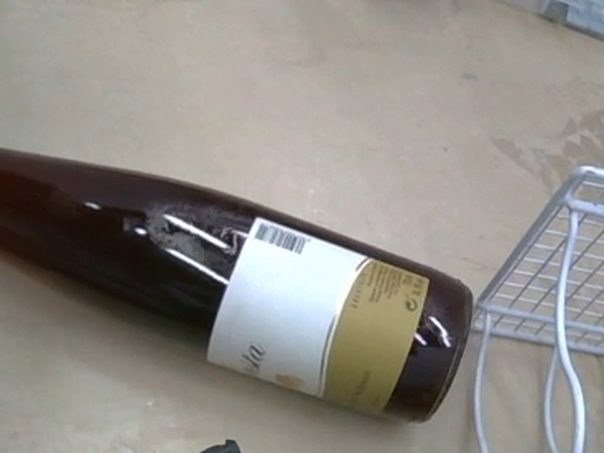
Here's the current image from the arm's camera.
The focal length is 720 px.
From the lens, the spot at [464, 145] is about 0.46m away.
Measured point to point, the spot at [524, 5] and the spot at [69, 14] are 0.31m apart.
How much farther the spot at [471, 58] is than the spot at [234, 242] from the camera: 0.19m.
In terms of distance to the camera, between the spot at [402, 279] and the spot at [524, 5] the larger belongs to the spot at [524, 5].
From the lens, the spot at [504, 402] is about 0.37m away.
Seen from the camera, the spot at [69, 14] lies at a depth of 0.46m.
